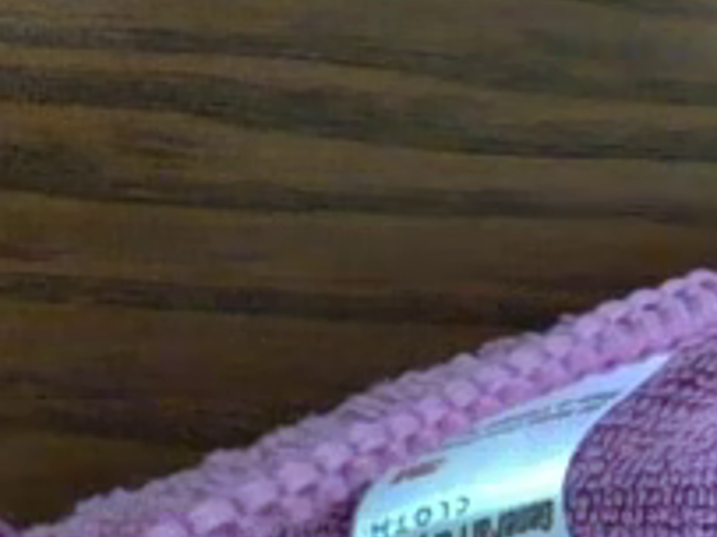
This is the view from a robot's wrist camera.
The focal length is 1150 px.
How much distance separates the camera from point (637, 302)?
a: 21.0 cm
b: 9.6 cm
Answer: b
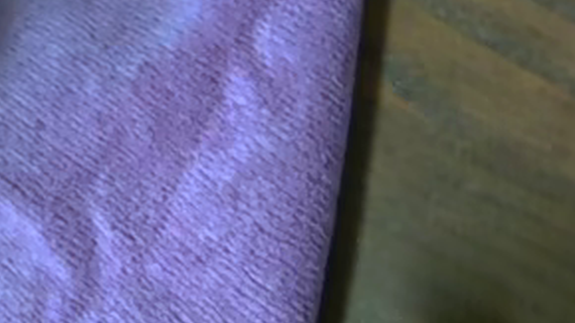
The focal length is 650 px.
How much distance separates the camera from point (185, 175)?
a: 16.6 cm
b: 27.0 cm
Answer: a
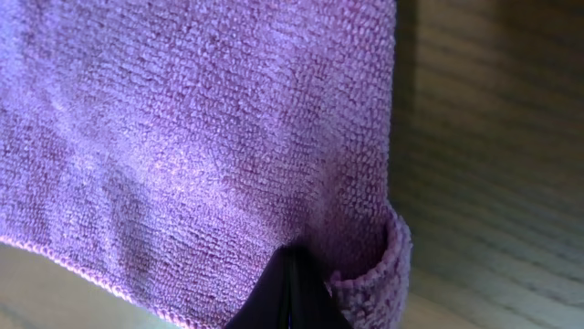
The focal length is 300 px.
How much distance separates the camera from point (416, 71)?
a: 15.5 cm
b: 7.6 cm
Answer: b
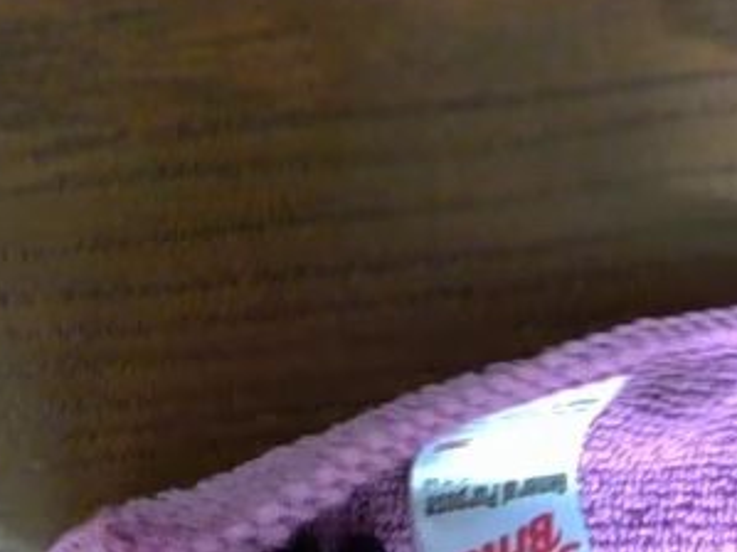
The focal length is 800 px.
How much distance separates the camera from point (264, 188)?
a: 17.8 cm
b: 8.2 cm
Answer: b
